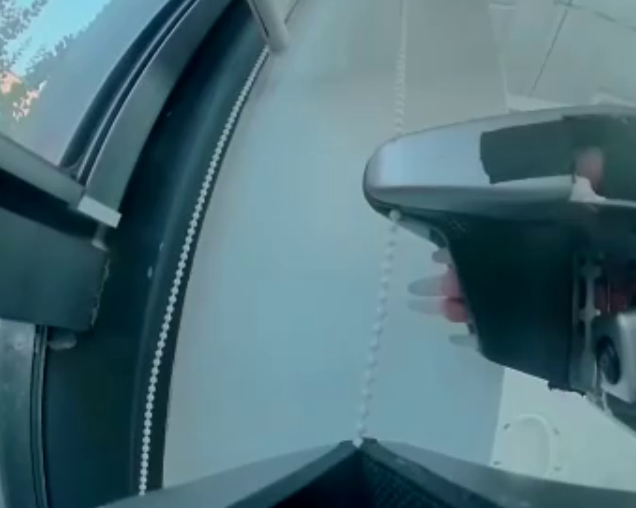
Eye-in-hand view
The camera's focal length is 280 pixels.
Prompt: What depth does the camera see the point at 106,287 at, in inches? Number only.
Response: 7.3

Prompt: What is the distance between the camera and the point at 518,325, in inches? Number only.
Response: 3.9

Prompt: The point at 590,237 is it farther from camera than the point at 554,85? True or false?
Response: false

